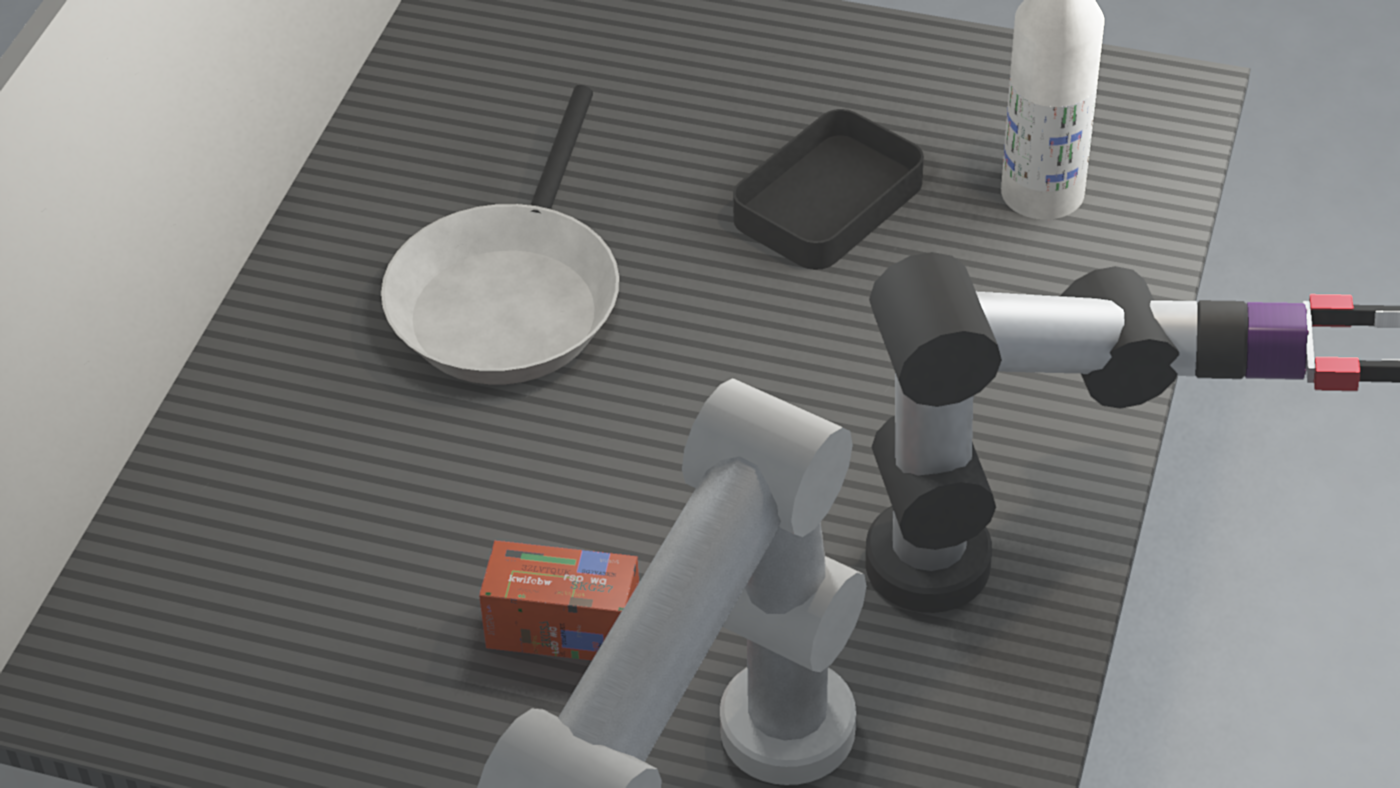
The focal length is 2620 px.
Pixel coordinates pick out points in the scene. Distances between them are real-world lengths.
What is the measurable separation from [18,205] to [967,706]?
3.067 ft

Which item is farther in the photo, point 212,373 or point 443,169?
point 443,169

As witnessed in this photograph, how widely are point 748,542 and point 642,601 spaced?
95mm

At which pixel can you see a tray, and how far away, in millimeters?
[828,188], 2796 millimeters

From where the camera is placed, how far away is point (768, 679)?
221.2cm

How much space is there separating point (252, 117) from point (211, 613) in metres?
0.554

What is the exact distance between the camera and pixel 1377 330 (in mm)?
3645

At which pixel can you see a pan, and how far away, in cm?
(505, 281), 271.0 cm

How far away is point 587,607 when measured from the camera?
2320 mm

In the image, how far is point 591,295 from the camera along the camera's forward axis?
8.834ft

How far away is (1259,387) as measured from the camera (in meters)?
3.576

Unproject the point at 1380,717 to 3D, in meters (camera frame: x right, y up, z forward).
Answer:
(0.829, -0.394, 3.196)

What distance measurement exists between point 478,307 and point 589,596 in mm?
464

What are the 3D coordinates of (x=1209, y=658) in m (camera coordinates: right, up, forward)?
(0.634, -0.329, 3.264)

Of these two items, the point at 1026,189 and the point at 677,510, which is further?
the point at 1026,189

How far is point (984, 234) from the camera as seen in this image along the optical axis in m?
2.746

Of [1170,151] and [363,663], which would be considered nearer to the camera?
[363,663]

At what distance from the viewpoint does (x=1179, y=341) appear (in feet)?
7.752

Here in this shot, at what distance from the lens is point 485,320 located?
2672mm
